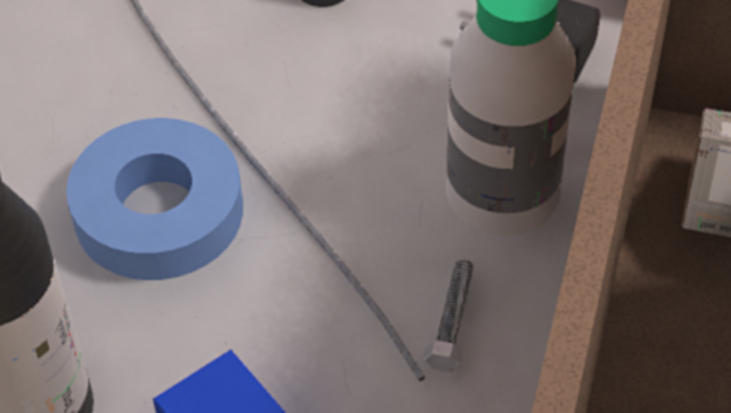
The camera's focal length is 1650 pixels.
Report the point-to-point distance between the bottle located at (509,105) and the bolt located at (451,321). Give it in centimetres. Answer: 9.0 cm
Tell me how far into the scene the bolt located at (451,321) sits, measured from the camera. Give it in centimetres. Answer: 64.6 cm
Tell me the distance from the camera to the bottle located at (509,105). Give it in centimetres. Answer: 61.9 cm
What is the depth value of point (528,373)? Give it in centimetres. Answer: 64.2 cm
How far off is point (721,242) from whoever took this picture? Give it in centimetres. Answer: 67.5 cm
